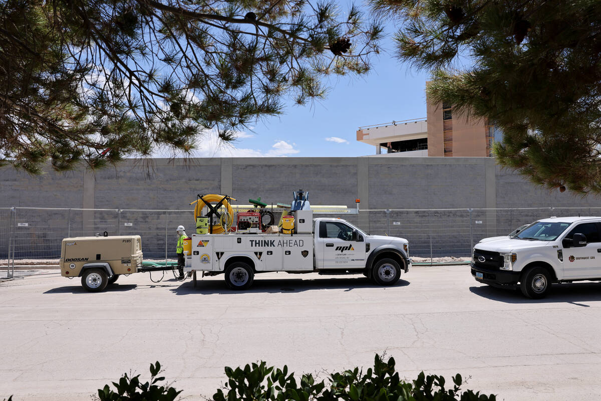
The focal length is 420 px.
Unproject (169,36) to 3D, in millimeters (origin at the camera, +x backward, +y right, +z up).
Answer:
(-5559, -1720, 2148)

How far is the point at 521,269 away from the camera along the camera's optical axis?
10.1m

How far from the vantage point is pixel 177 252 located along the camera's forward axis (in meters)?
14.2

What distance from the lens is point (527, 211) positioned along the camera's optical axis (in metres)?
21.4

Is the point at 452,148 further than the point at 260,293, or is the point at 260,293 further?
the point at 452,148

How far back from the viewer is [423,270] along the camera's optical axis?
53.7 feet

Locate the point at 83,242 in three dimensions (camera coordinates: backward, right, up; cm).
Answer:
(-1179, -603, -118)

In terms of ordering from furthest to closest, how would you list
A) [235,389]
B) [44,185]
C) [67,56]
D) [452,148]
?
[452,148] → [44,185] → [67,56] → [235,389]

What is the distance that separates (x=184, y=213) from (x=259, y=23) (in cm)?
1619

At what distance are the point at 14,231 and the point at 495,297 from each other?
52.5 ft

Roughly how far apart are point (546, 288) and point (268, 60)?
8.89 m

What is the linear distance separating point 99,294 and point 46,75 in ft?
25.2

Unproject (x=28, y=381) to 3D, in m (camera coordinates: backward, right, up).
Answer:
(-5.29, -3.40, -2.26)

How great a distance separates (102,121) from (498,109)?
501 centimetres

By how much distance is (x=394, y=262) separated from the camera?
12.7 m

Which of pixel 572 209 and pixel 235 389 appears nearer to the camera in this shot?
pixel 235 389

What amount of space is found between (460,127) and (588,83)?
62.5 meters

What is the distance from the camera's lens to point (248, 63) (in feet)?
17.6

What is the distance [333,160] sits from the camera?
69.8 feet

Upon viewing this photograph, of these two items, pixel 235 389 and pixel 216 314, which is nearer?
pixel 235 389

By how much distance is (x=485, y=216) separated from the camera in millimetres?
21281

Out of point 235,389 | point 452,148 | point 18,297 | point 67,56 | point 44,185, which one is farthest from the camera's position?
point 452,148

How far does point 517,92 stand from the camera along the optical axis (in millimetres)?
3943
